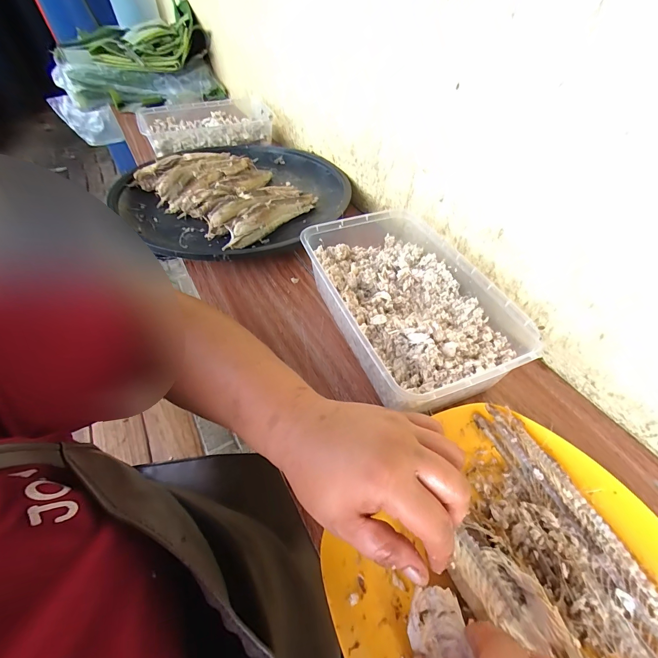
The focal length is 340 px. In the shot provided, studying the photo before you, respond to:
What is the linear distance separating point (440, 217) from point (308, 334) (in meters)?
0.233

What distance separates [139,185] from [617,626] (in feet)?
2.421

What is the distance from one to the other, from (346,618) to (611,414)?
0.315 m

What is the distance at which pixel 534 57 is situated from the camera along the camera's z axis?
11.43 inches

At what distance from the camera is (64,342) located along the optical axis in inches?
16.52

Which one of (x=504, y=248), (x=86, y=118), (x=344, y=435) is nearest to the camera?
(x=344, y=435)

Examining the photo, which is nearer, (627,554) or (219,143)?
(627,554)

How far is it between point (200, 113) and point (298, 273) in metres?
0.523

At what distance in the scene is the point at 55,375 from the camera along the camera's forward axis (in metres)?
0.429

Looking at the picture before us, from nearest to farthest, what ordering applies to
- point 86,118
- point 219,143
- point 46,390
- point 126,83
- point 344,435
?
1. point 344,435
2. point 46,390
3. point 219,143
4. point 126,83
5. point 86,118

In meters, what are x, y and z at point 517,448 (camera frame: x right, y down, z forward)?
(0.166, 0.105, 0.297)

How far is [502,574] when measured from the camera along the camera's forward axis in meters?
0.234

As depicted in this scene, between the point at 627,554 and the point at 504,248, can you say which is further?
the point at 504,248

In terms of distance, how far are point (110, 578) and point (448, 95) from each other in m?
0.496

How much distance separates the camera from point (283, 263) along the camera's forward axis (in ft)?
1.606

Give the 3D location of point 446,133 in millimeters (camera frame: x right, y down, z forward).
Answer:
(137, -227, 392)

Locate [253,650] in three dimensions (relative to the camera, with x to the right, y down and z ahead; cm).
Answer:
(-4.1, 17.5, 18.4)

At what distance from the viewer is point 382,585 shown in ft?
0.796

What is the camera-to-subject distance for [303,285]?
0.459 m

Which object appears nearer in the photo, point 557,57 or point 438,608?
point 438,608

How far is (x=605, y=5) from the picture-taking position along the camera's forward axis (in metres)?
0.237

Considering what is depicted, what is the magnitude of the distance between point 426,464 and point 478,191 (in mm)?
320

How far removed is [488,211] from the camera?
381 mm
